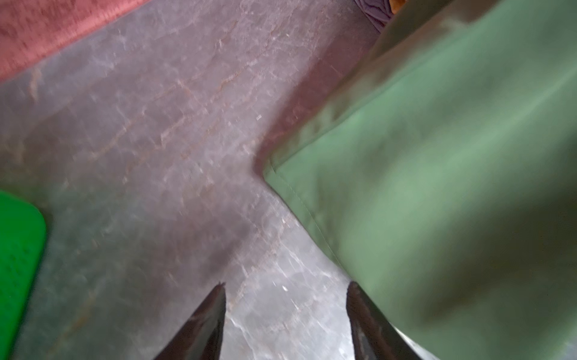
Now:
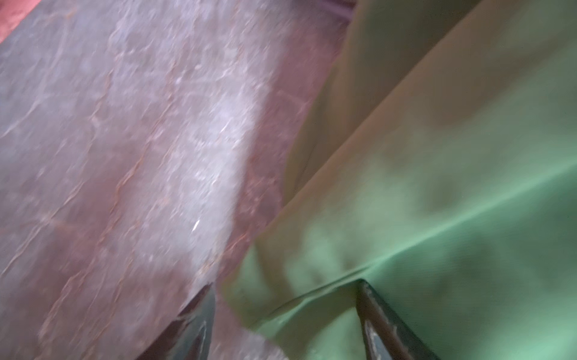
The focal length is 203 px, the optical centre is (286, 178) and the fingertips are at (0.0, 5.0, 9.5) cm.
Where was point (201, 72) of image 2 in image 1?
[289, 38]
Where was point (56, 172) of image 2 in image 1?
[191, 61]
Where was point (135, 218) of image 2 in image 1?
[227, 101]
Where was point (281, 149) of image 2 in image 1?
[320, 97]
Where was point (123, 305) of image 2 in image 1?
[208, 140]
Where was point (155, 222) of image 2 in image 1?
[237, 107]
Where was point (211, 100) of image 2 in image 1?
[289, 56]
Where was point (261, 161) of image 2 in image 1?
[306, 99]
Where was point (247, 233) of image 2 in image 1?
[286, 132]
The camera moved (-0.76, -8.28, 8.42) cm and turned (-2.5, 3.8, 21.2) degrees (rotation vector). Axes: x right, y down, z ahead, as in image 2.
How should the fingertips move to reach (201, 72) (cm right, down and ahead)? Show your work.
Match in image 1: (289, 38)
Lens distortion: small, but non-square pixels can throw off triangulation
Estimated depth ~ 15.7 cm
Right of the camera ~ -6.6 cm
Down from the camera ~ -7.7 cm
From the fingertips = (right, down, depth) - fingertips = (-6.6, -7.7, 15.7) - (0.0, 5.0, 9.5) = (-6.6, -12.7, 6.2) cm
If I closed now, would that point be between the fingertips? no
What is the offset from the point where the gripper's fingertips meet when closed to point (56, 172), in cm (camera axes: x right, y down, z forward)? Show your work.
Match in image 1: (191, 61)
Lens distortion: small, but non-square pixels can throw off triangulation
Estimated depth ~ 13.9 cm
Right of the camera = (x - centre x) * depth / focal length = (56 - 286) * 13.9 / 203 = -15.7 cm
Down from the camera = (y - centre y) * depth / focal length = (172 - 178) * 13.9 / 203 = -0.4 cm
From the fingertips = (right, down, depth) - fingertips = (-15.7, -0.4, 13.9) - (0.0, 5.0, 9.5) = (-15.7, -5.4, 4.4) cm
If I closed now, would that point be between the fingertips? no
